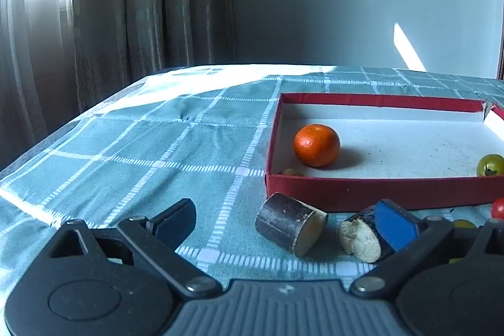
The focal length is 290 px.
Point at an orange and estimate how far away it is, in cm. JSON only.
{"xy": [316, 142], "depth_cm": 25.7}
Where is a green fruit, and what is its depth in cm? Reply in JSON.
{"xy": [492, 165], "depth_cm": 21.6}
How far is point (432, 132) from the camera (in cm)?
33.6
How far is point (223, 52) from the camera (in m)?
1.316
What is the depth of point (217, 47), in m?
1.277
